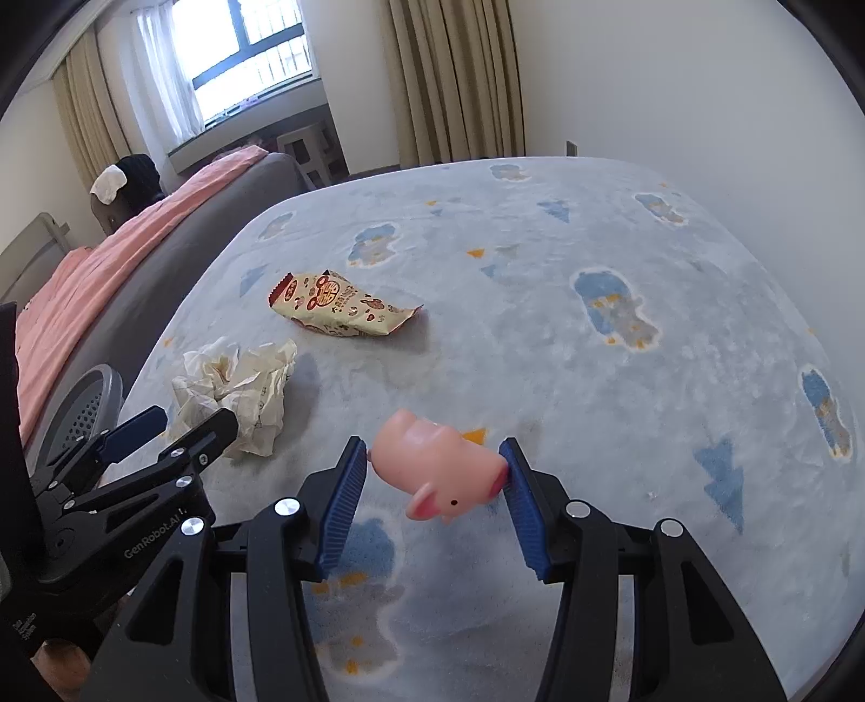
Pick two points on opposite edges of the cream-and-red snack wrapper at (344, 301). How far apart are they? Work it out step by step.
Actual size ≈ 4.0 cm
Opposite edges: (331, 335), (352, 283)
Size in pixels = √((352 - 331)² + (335 - 283)²) = 56 px
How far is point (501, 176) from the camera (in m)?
0.394
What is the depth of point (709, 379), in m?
0.156
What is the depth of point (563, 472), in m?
0.145
